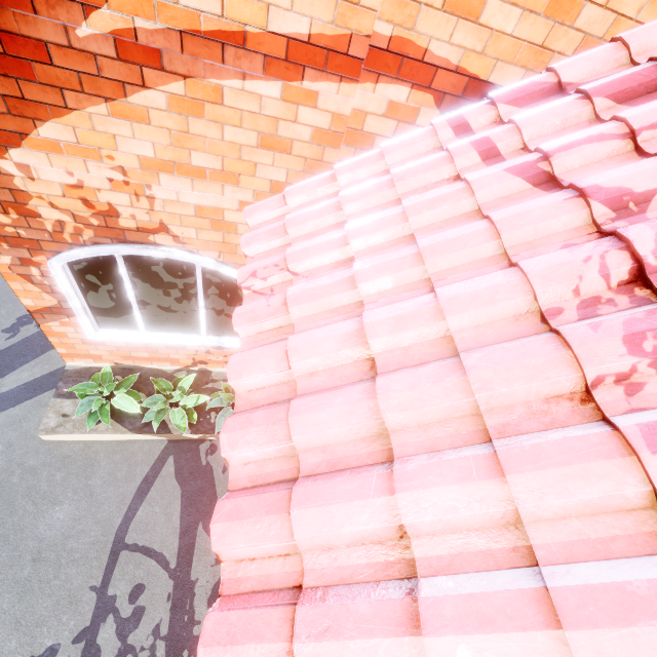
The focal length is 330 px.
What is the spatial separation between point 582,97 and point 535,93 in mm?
313

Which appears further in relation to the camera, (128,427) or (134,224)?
(128,427)

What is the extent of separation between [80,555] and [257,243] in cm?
414

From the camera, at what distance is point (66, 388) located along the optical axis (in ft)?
14.8

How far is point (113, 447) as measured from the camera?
4445 millimetres

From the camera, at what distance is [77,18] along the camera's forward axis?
187 cm

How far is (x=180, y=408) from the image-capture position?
4492 mm

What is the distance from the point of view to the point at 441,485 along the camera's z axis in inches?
45.9

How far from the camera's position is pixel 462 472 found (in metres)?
1.17

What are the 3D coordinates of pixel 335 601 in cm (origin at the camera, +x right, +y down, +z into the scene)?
(2, 94, 114)

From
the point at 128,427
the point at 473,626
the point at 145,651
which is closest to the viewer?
the point at 473,626

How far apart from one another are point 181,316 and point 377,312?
3192mm

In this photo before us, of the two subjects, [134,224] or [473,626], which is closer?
[473,626]

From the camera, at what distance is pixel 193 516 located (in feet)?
13.8

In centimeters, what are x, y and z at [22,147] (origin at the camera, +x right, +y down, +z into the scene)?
(-221, -131, 237)

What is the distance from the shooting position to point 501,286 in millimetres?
1488

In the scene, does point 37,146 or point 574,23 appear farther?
point 37,146

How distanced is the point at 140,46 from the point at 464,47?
6.68 ft

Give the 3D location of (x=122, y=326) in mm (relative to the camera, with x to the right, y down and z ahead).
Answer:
(-2599, -19, 4148)

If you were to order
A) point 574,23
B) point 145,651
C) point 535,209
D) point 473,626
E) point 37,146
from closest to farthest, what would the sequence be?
point 473,626 → point 535,209 → point 574,23 → point 37,146 → point 145,651

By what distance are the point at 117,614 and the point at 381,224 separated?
478cm

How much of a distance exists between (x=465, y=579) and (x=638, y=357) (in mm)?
963

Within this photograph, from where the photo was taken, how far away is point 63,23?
1.88 metres
